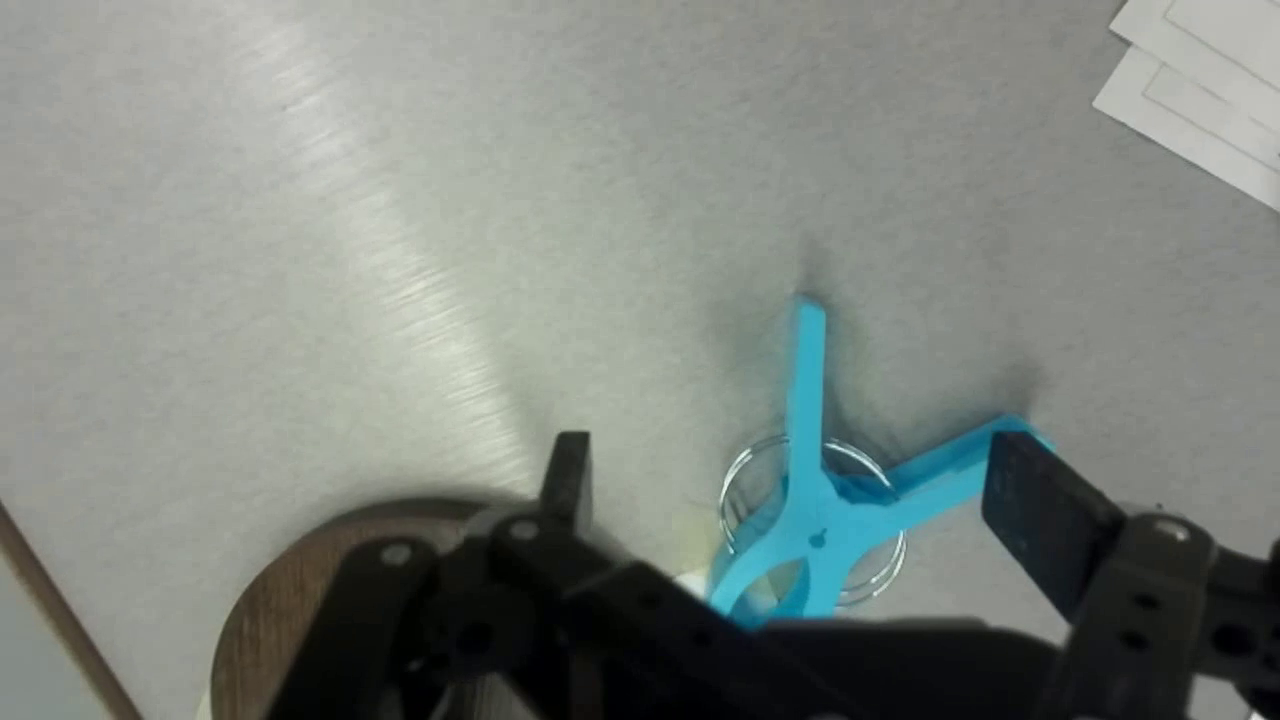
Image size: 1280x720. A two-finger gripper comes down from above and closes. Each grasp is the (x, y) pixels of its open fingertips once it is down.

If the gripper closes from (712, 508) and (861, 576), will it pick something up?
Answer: Yes

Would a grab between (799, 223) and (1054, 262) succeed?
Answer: No

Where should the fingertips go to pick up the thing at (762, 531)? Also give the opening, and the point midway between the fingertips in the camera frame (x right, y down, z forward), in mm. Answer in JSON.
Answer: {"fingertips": [[720, 439], [896, 580]], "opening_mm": 70, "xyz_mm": [51, 45, 222]}

